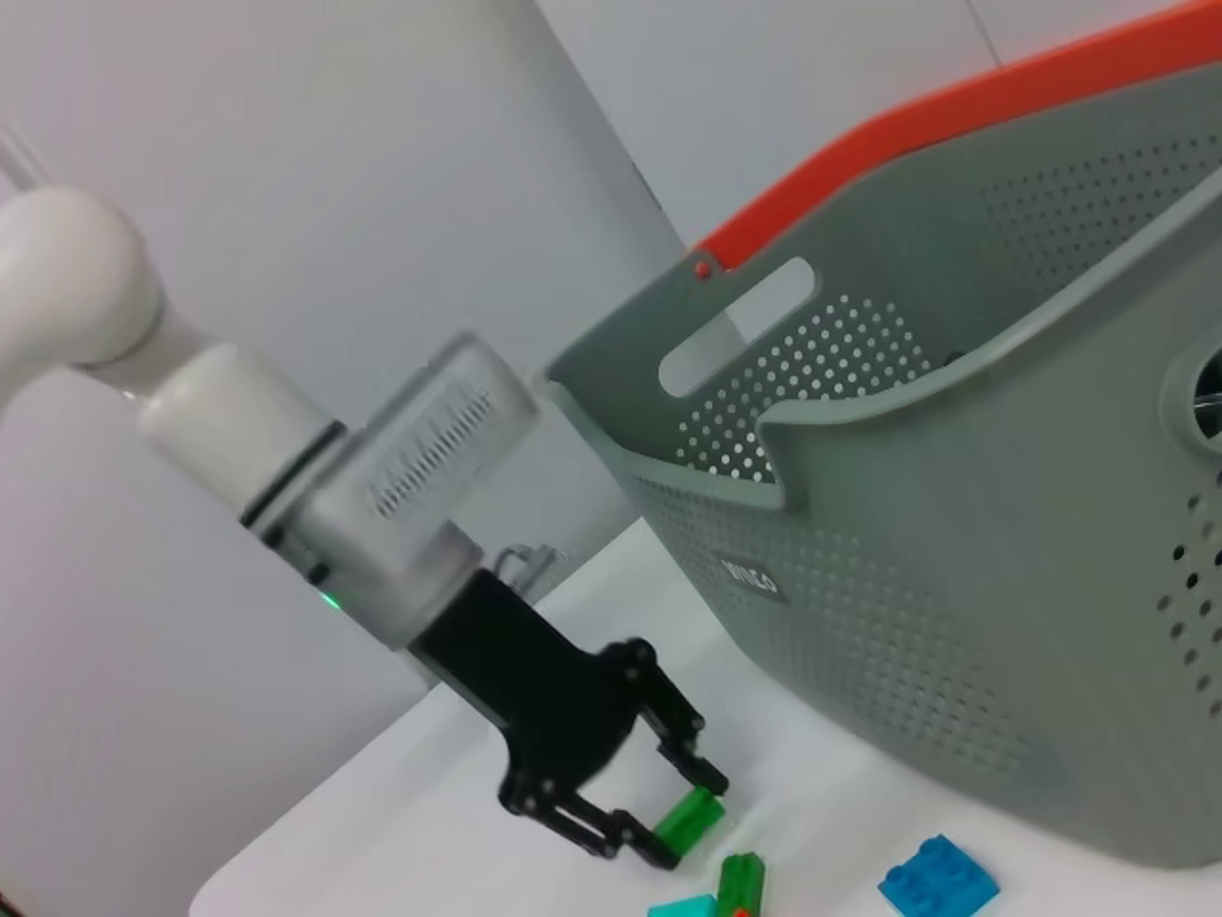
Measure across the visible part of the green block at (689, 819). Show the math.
True span ≈ 3.0 cm
Endpoints: (667, 845), (713, 794)
Span in pixels = √((713 - 667)² + (845 - 794)²) = 69 px
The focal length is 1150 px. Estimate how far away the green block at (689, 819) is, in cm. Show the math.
Depth = focal length × true span / span in pixels = 1150 × 3.0 / 69 = 50.0 cm
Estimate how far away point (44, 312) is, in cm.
42.5
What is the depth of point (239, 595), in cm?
81.2
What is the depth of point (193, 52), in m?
0.759
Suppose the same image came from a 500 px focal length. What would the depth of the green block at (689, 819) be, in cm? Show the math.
Depth = focal length × true span / span in pixels = 500 × 3.0 / 69 = 21.7 cm
